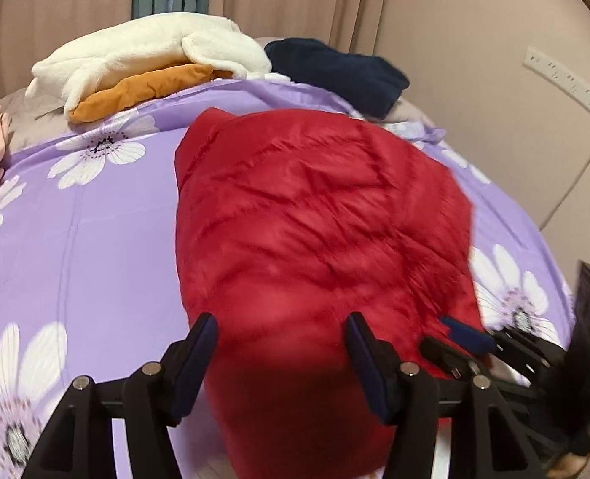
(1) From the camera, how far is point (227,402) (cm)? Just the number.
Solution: 10.3
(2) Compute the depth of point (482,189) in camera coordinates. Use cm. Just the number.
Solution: 43.9
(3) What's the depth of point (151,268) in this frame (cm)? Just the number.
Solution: 23.6
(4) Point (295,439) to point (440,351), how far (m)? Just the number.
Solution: 0.107
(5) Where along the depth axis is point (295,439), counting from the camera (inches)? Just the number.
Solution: 3.6
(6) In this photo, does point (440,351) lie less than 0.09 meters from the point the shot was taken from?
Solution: no
